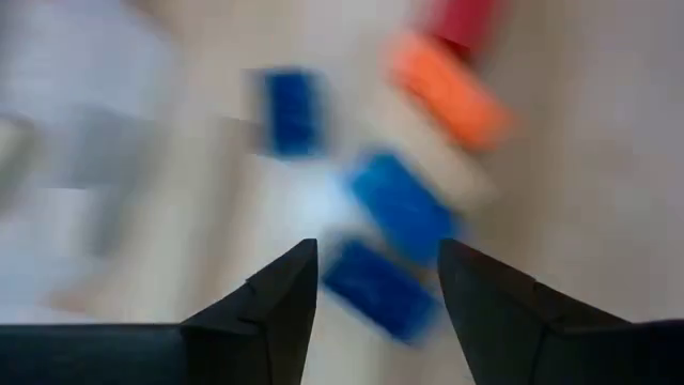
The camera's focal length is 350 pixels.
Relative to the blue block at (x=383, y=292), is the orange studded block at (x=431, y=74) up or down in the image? Up.
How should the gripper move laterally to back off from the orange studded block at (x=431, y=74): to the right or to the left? Left.
